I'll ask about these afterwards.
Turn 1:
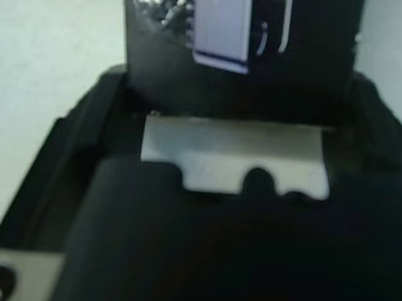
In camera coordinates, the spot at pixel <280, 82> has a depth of 8.6cm.
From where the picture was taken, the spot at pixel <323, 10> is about 7.8cm away.
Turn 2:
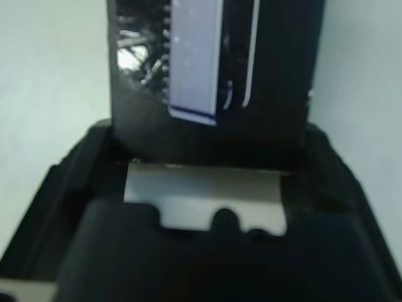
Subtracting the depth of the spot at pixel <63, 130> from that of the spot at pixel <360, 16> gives 2.1cm.
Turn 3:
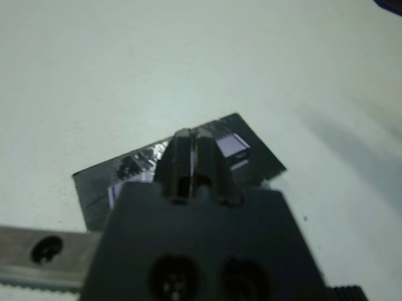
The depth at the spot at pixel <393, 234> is 12.4cm.
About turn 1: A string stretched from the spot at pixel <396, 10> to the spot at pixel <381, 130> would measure 7.6cm.
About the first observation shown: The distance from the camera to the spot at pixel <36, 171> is 7.4cm.
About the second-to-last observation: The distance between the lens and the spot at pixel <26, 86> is 11.7cm.
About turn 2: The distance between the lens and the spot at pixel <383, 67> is 13.2cm.
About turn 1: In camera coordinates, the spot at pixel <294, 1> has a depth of 7.7cm.
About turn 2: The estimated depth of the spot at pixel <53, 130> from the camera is 11.4cm.
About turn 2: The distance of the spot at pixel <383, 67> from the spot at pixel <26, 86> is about 14.7cm.
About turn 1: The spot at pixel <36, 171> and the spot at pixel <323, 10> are 7.1cm apart.
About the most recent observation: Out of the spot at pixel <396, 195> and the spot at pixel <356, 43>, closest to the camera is the spot at pixel <396, 195>.
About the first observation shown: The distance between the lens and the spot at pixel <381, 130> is 7.7cm.
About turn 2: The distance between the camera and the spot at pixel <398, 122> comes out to 12.9cm.
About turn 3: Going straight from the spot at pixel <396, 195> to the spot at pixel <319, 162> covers 6.3cm.
